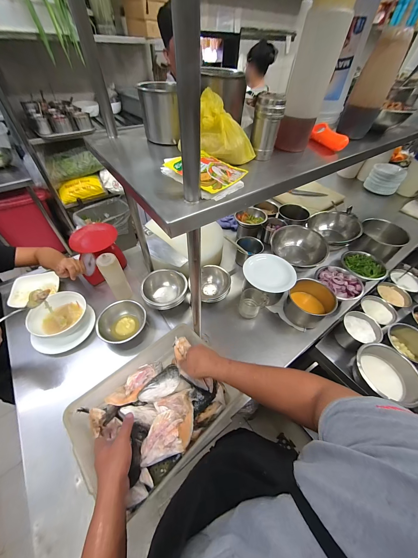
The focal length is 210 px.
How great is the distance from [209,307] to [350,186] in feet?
5.008

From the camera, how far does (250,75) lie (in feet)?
5.318

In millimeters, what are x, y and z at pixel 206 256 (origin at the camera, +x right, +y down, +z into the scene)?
(-11, -91, 846)

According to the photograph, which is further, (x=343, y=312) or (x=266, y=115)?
(x=343, y=312)

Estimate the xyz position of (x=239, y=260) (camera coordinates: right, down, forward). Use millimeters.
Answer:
(135, -83, 914)

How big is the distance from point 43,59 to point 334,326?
238.6cm

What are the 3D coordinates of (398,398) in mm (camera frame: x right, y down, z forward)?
(554, 350, 602)

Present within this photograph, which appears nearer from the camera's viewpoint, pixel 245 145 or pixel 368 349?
pixel 245 145

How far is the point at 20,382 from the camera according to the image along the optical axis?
0.596m

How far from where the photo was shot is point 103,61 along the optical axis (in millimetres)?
1417

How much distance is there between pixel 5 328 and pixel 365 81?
48.49 inches

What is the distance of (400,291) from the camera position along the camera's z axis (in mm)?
808

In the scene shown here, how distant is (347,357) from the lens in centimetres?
72.8

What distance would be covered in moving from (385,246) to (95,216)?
195.0 cm

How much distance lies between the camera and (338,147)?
17.75 inches

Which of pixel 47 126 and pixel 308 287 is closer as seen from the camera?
pixel 308 287

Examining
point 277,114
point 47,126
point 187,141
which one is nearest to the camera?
point 187,141

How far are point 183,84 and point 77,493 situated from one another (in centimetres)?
77.3

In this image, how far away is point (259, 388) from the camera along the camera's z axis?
38.7 centimetres

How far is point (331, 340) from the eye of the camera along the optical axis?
758 mm

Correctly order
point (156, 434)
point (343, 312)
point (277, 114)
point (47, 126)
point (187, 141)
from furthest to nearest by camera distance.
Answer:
point (47, 126) > point (343, 312) > point (156, 434) > point (277, 114) > point (187, 141)

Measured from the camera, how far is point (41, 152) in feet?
4.953
